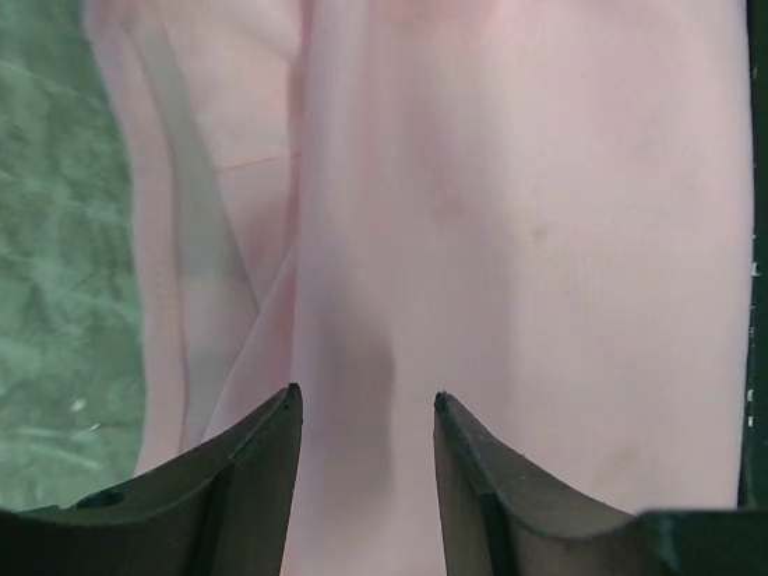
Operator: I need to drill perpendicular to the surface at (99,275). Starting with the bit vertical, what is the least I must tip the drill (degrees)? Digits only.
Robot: 0
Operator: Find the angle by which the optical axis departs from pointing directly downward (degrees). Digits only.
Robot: 8
